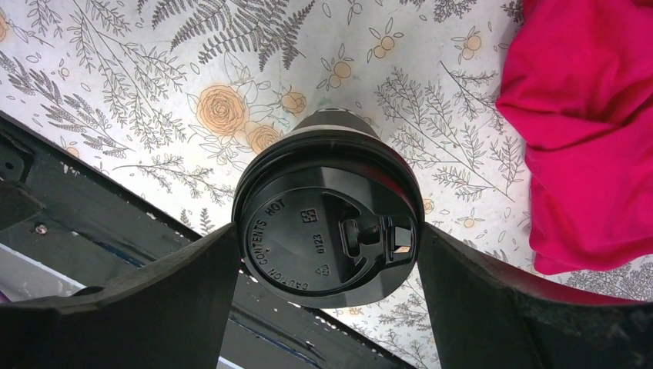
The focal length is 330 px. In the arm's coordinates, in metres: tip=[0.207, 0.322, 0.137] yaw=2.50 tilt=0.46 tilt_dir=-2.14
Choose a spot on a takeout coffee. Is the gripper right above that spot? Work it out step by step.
Takeout coffee: at (309, 223)
Spot straight below the gripper: (327, 229)
Gap right in the image ≈ -0.007 m
Gap up in the image ≈ 0.008 m
Image right, in the arm's axes = (cos(yaw), sin(yaw)) = (cos(2.50), sin(2.50)) = (-0.801, 0.598)
Image up, in the arm's axes = (-sin(yaw), cos(yaw)) = (-0.598, -0.801)
Move = gap right × image right + gap up × image up = -0.007 × (-0.801, 0.598) + 0.008 × (-0.598, -0.801) = (0.001, -0.011) m
Goal = tip + move = (0.207, 0.322) + (0.001, -0.011) = (0.208, 0.311) m
Length of the move = √(0.001² + (-0.011)²) = 0.011 m
Lined up (within 0.02 m)? 0.011 < 0.02, so yes
